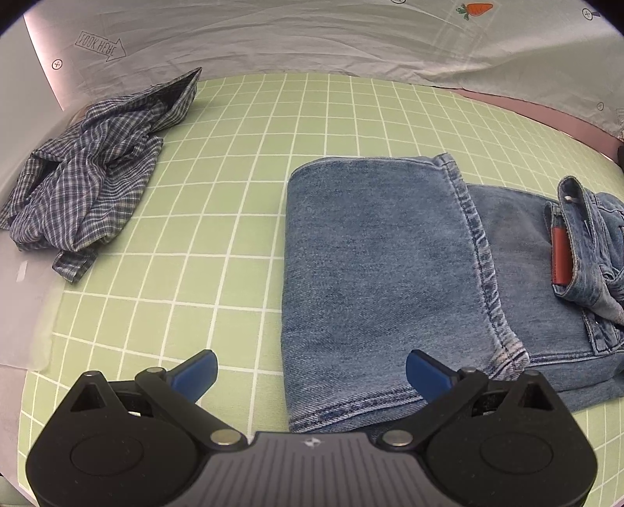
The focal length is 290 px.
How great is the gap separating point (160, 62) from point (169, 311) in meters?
0.56

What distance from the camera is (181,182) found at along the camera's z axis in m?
0.30

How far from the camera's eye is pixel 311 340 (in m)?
0.19

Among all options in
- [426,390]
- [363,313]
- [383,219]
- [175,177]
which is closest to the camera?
[426,390]

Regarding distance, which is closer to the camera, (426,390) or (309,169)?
(426,390)

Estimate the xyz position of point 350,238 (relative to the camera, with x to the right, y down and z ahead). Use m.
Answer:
(0.030, -0.037, 0.223)

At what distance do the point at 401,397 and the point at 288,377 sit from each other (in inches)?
2.85

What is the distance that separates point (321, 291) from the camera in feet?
0.66

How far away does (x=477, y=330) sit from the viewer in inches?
7.90

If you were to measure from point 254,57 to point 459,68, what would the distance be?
0.40 meters

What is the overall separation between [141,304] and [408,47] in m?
0.59

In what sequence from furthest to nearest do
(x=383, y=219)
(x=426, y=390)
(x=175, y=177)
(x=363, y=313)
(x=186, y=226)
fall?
(x=175, y=177)
(x=186, y=226)
(x=383, y=219)
(x=363, y=313)
(x=426, y=390)

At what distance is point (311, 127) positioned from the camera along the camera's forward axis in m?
0.35

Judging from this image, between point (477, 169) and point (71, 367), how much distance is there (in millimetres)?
515

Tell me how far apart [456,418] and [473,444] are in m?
0.02

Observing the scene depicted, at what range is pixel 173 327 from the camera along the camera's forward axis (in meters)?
0.22

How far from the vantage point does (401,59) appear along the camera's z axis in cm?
40.7

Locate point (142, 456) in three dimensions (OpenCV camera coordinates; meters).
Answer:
(-0.037, 0.037, 0.048)

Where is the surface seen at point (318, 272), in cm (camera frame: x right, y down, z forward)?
(0.5, -0.9, 20.6)

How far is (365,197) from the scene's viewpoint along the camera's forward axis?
23.2 centimetres

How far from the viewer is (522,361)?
16.3 centimetres

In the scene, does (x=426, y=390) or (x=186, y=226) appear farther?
(x=186, y=226)
